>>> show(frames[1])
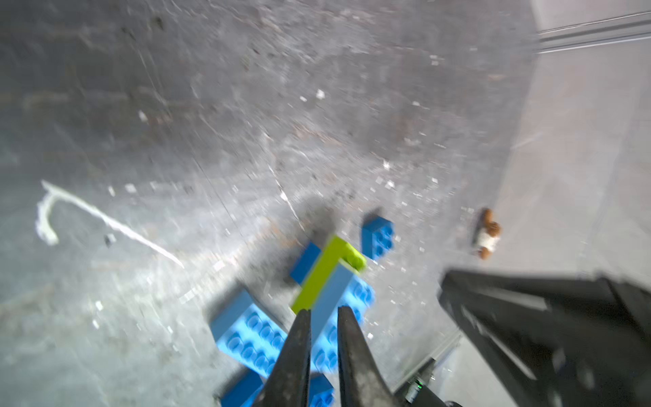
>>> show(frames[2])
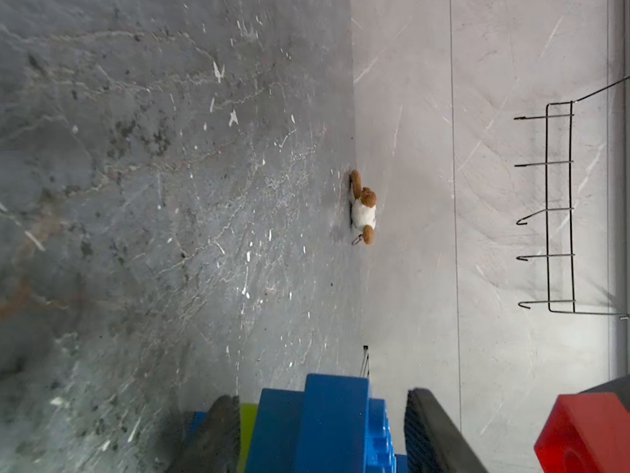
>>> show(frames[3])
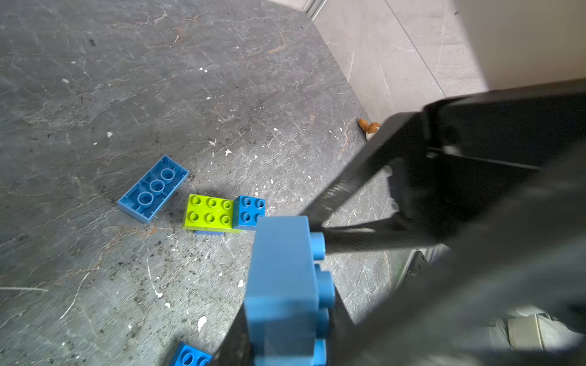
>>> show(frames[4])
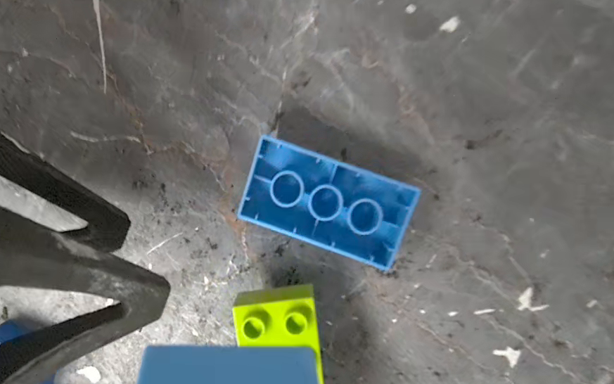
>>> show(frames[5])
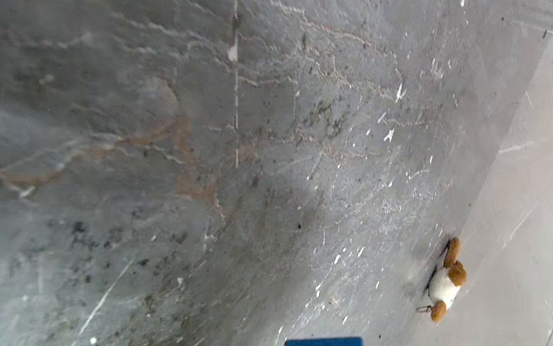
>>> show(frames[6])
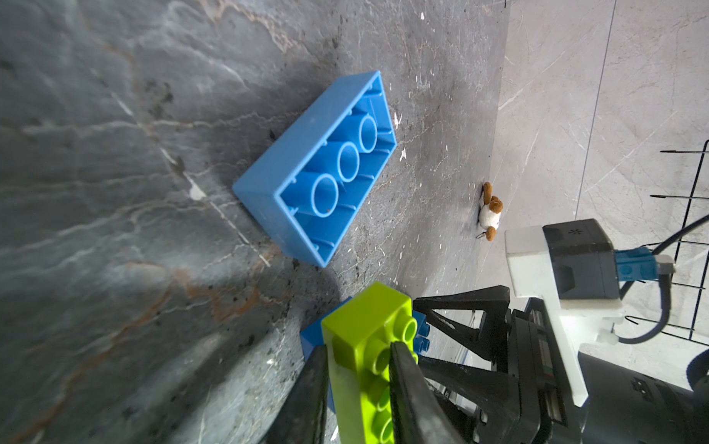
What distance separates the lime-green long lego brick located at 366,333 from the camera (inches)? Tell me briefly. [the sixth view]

It's about 3.5 in away.

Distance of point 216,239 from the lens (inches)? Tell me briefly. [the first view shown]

It's about 5.9 in away.

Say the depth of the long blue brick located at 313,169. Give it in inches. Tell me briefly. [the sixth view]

It's about 3.3 in away.

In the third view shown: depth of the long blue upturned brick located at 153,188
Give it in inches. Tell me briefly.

Depth: 8.4 in.

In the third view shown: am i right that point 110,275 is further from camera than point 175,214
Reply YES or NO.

NO

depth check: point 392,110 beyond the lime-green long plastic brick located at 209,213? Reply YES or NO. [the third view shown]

YES

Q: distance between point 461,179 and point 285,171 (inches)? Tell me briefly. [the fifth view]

Roughly 14.8 in in a straight line.

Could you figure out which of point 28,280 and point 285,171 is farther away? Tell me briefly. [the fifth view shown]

My answer is point 285,171.

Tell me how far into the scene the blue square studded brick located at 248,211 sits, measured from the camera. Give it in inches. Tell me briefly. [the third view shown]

Looks like 8.9 in.

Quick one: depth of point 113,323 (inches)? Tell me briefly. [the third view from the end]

That's 5.6 in.

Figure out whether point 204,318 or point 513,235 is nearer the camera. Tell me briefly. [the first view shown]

Point 204,318 sits closer.

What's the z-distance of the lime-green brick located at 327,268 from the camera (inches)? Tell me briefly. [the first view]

Depth: 6.6 in.

